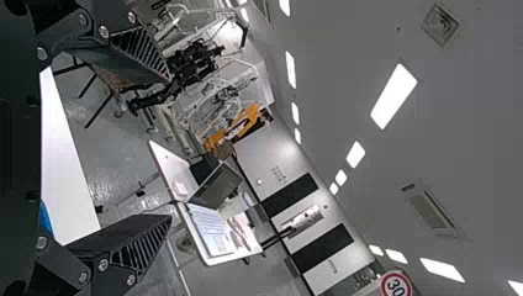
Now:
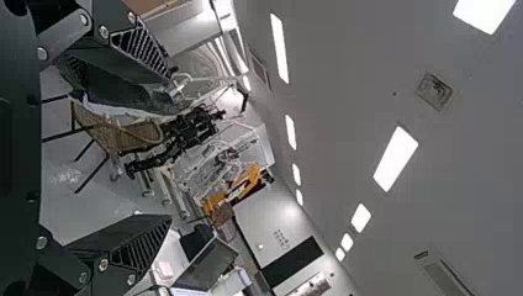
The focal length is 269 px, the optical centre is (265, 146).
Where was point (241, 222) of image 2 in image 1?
[241, 159]
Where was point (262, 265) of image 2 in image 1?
[261, 198]
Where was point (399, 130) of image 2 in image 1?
[399, 67]
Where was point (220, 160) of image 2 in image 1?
[219, 99]
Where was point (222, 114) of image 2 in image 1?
[221, 49]
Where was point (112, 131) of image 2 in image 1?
hidden
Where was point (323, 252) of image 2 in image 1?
[318, 186]
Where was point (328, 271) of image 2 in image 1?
[322, 204]
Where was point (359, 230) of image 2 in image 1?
[353, 166]
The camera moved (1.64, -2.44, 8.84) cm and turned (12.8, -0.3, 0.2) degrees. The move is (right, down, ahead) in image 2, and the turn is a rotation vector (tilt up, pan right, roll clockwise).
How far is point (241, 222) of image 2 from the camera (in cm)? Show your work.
Same point in image 1: (241, 159)
Lens distortion: small
With the camera's turn undone = (241, 159) rotated by (-12.8, 0.3, -0.2) degrees = (242, 221)
Parallax in x = 242 − 241 = 1 px, too small to triangulate
Estimated depth ≈ 864.6 cm
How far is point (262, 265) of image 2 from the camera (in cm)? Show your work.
Same point in image 1: (261, 198)
Lens distortion: small
With the camera's turn undone = (261, 198) rotated by (-12.8, 0.3, -0.2) degrees = (262, 264)
Parallax in y = 264 − 265 = -1 px, too small to triangulate
Estimated depth ≈ 836.0 cm
